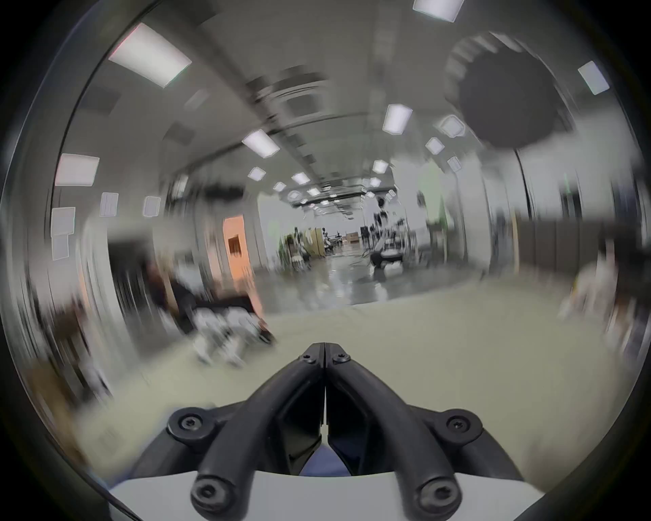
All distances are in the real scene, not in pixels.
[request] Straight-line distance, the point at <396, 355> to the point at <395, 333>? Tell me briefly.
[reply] approx 0.130 m
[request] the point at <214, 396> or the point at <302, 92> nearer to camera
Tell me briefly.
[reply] It looks like the point at <214, 396> is nearer.
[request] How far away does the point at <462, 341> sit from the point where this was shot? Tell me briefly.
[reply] About 0.445 m from the camera.
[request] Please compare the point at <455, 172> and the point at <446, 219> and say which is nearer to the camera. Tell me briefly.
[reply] Closer: the point at <455, 172>
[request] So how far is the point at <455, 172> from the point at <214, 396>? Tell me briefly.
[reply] I'd say 3.918 m.
